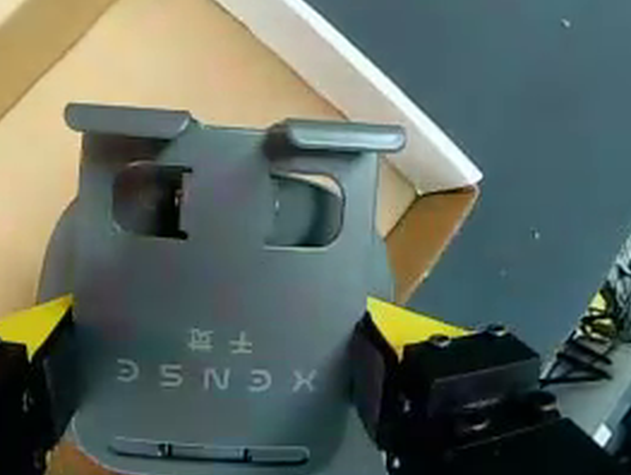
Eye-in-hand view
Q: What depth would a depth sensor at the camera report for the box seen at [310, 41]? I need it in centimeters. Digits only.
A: 14.8
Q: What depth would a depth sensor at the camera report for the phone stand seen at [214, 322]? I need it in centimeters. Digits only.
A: 9.1
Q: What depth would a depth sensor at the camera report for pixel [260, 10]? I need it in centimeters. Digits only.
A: 15.2
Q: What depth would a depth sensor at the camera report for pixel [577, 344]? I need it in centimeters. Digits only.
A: 99.1
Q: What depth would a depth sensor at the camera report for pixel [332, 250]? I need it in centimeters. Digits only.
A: 9.4
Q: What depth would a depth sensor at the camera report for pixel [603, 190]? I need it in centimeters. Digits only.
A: 22.2
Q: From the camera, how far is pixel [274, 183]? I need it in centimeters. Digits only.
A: 9.3
